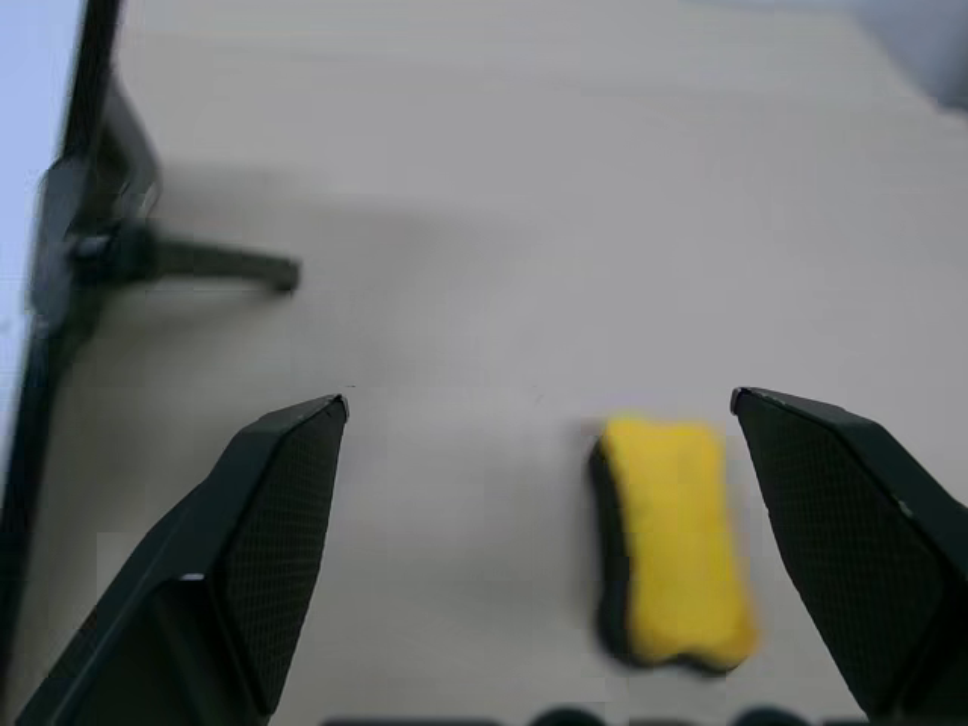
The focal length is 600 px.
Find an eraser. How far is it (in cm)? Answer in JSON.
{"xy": [672, 543], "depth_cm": 16.6}
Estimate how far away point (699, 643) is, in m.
0.15
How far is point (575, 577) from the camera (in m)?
0.17
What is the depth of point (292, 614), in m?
0.08
